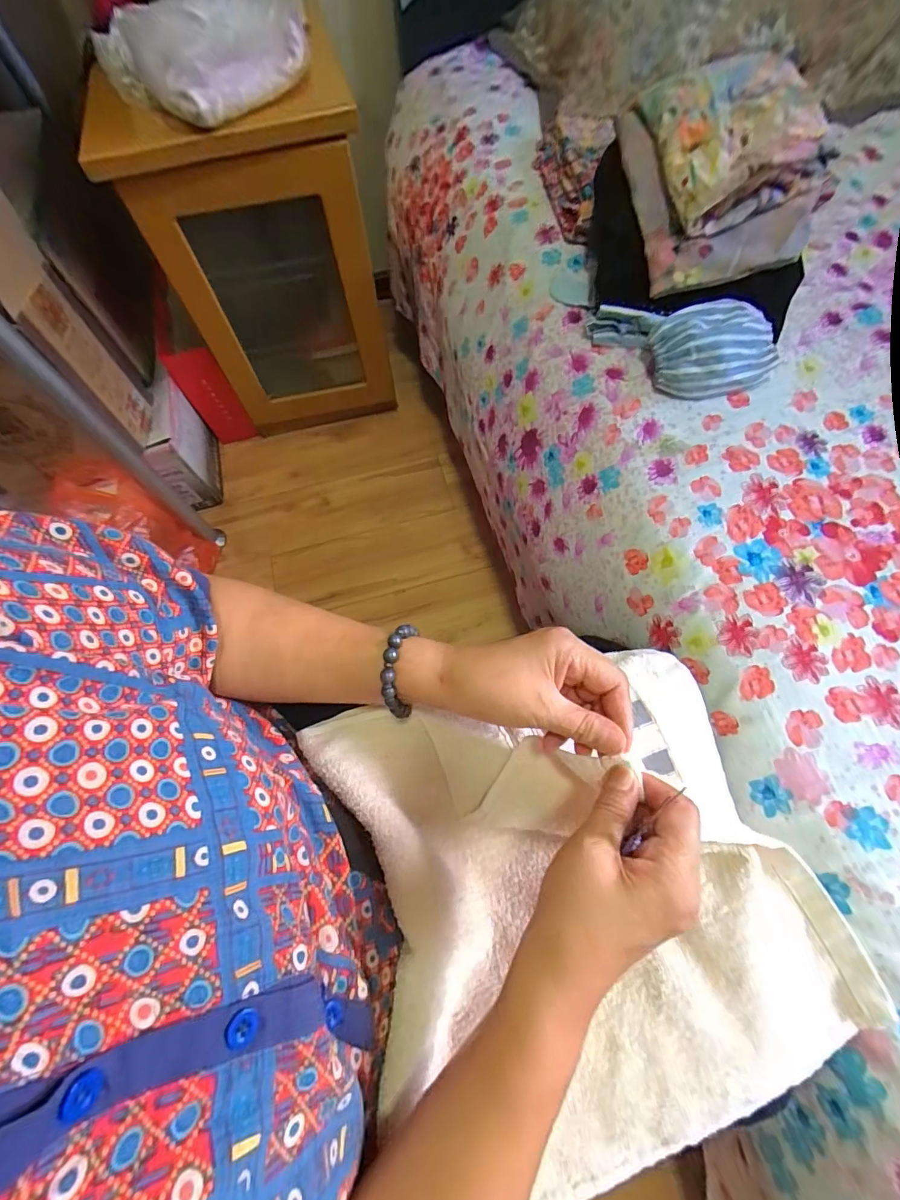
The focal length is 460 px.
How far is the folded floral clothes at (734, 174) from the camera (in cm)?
48.6
